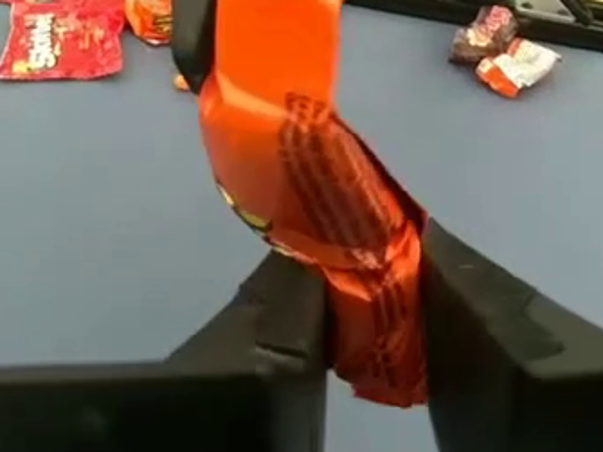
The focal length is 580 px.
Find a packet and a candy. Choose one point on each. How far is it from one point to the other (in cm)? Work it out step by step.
Packet: pixel (63, 44), depth: about 36.9 cm
Candy: pixel (483, 38), depth: about 42.5 cm
Offset across the image: about 28.3 cm
Depth offset = 42.5 - 36.9 = 5.6 cm
Distance = sqrt(offset across the image^2 + depth offset^2) = sqrt(28.3^2 + 5.6^2) = 28.8 cm
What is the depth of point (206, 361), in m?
0.057
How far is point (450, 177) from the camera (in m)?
0.326
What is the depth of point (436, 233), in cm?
9.9
